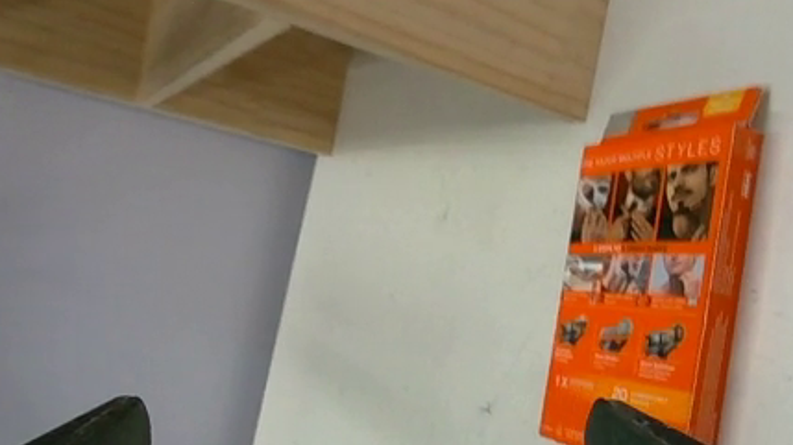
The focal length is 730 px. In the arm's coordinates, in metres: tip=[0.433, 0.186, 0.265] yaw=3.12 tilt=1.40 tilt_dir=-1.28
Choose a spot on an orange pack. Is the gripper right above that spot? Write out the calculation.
Orange pack: at (664, 187)
Where the gripper would land: right of the image
Gap right in the image ≈ -0.083 m
Gap up in the image ≈ 0.154 m
Image right, in the arm's axes = (cos(yaw), sin(yaw)) = (cos(3.12), sin(3.12)) = (-1.000, 0.022)
Image up, in the arm's axes = (-sin(yaw), cos(yaw)) = (-0.022, -1.000)
Move = gap right * image right + gap up * image up = -0.083 * (-1.000, 0.022) + 0.154 * (-0.022, -1.000) = (0.080, -0.156) m
Target = tip + move = (0.433, 0.186) + (0.080, -0.156) = (0.513, 0.030) m
Distance to move = sqrt(0.080^2 + (-0.156)^2) = 0.175 m
Lined up (within 0.02 m)? 0.175 >= 0.02, so no
